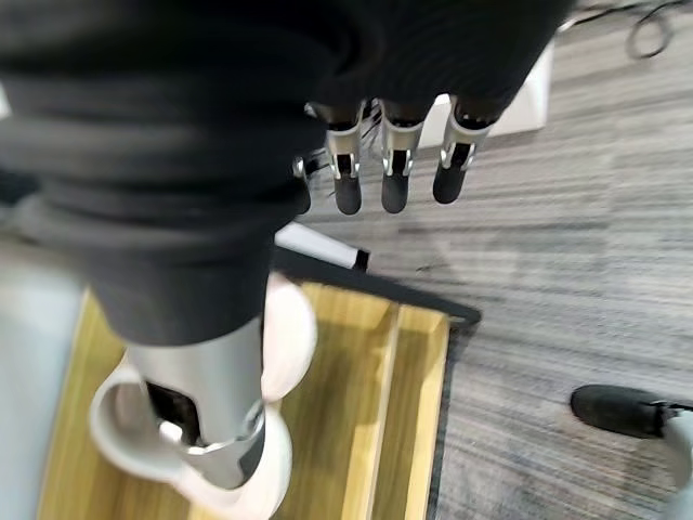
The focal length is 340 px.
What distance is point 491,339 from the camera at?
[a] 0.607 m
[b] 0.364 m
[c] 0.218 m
[a]
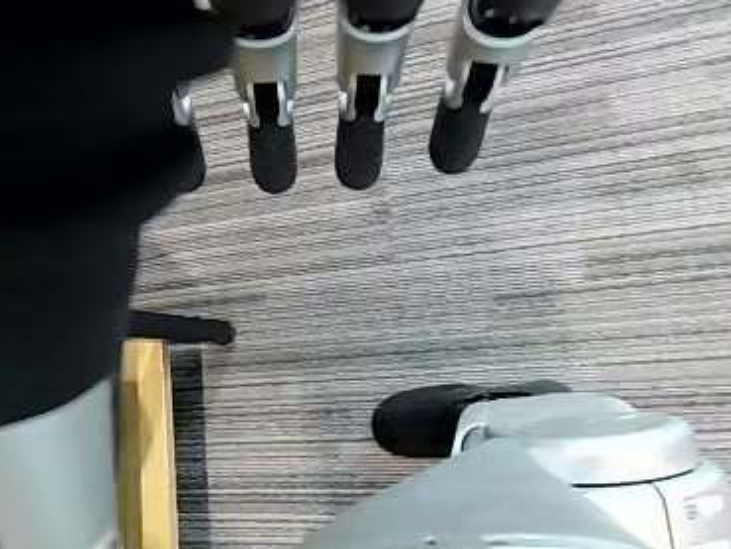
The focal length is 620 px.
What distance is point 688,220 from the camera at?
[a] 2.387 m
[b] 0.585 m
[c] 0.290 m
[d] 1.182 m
[b]
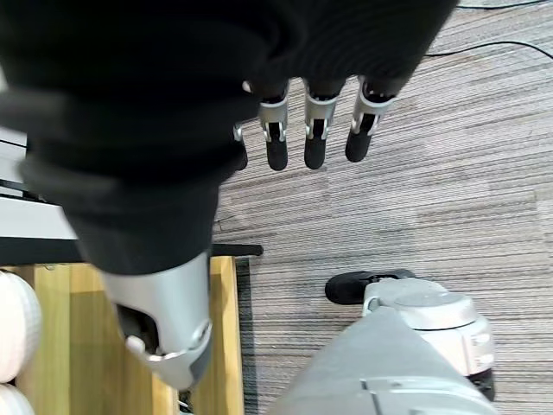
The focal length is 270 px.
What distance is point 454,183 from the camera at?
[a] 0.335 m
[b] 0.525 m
[b]
